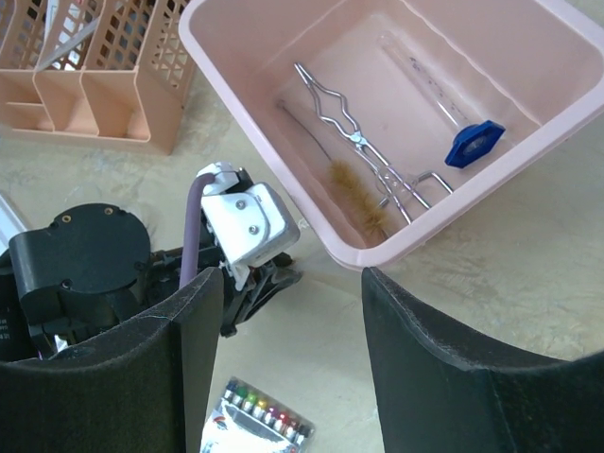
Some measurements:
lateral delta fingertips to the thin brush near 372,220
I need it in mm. 78 millimeters to the right.
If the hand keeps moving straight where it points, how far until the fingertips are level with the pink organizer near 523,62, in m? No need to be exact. Around 0.21 meters to go.
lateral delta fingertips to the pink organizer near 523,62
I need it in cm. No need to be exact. Roughly 17 centimeters to the right for the pink organizer near 523,62.
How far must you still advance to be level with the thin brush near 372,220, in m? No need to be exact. 0.18 meters.
